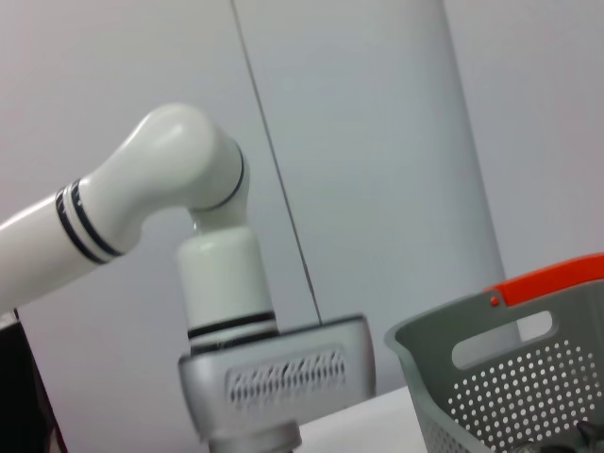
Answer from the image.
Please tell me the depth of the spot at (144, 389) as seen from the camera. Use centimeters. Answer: 80.5 centimeters
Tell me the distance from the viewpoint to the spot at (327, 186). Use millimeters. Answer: 805 millimeters
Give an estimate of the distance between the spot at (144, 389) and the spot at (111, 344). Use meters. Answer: 0.078 meters
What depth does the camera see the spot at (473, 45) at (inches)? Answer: 29.1 inches
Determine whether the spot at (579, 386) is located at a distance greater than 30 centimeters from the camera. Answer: Yes
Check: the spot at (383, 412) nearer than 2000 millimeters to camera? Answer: Yes
